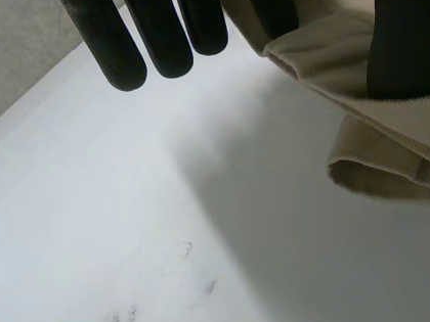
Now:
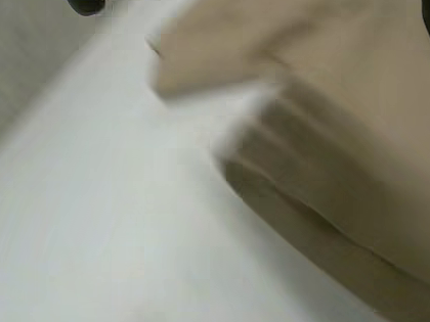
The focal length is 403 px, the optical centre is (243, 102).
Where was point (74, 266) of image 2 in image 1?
[55, 225]
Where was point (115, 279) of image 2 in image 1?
[96, 250]
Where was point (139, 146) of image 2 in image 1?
[169, 86]
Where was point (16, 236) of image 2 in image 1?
[12, 184]
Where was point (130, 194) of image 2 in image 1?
[144, 141]
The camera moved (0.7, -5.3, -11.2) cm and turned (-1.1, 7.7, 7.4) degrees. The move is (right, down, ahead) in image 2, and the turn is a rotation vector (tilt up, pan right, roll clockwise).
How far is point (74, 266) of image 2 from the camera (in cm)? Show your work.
In image 1: (55, 225)
Lens distortion: small
Without the rotation = (55, 225) rotated by (1.1, -7.7, -7.4) degrees = (5, 254)
Parallax in x = 5 - 74 = -69 px
Pixels from centre = 5 - 243 = -238 px
Depth = (focal length * move right - pixels from centre * move ahead) / parallax = (403 * 0.7 - (-238) * (-11.2)) / (-69) = (282.1 - 2665.6) / (-69) = -2383.5 / (-69) = 34.5 cm
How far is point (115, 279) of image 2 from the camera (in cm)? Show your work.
In image 1: (96, 250)
Lens distortion: small
Without the rotation = (96, 250) rotated by (1.1, -7.7, -7.4) degrees = (54, 272)
Parallax in x = 54 - 115 = -61 px
Pixels from centre = 54 - 243 = -189 px
Depth = (focal length * move right - pixels from centre * move ahead) / parallax = (403 * 0.7 - (-189) * (-11.2)) / (-61) = (282.1 - 2116.8) / (-61) = -1834.7 / (-61) = 30.1 cm
